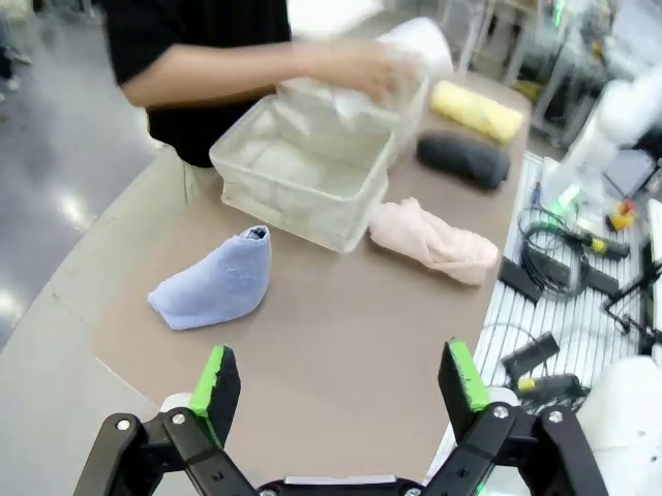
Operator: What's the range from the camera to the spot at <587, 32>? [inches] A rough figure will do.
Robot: 74 inches
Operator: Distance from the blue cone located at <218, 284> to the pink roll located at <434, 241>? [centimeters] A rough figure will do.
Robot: 35 centimeters
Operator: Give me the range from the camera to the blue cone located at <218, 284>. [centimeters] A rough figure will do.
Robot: 51 centimeters
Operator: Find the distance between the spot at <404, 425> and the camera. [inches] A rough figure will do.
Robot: 20 inches
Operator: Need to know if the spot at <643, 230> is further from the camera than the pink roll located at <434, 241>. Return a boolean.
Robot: true
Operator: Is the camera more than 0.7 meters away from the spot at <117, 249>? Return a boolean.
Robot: true
